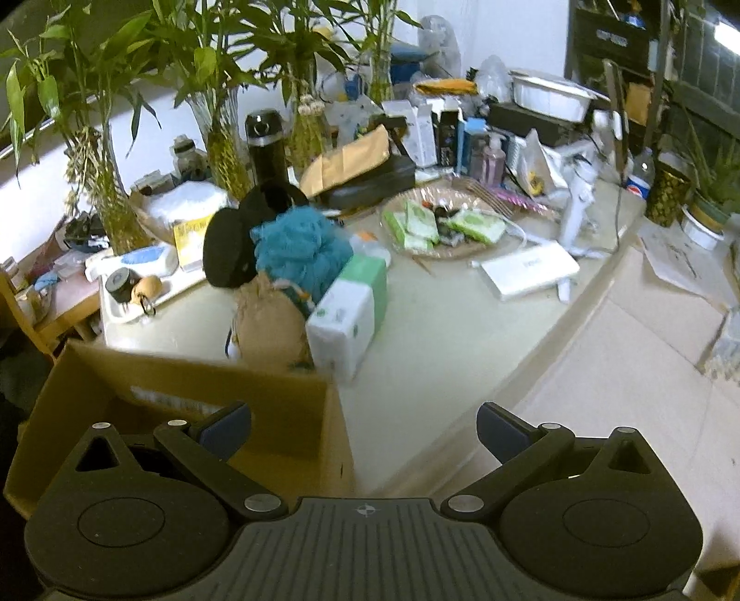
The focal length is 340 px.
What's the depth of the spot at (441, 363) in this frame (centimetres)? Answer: About 43.6 cm
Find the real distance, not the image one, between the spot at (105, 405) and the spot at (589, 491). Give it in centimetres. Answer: About 38.2 cm
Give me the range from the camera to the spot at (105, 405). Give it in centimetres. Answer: About 27.0 cm
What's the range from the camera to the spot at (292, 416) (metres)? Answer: About 0.248 m
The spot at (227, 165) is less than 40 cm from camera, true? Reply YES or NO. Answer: NO
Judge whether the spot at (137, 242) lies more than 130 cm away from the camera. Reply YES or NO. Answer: NO
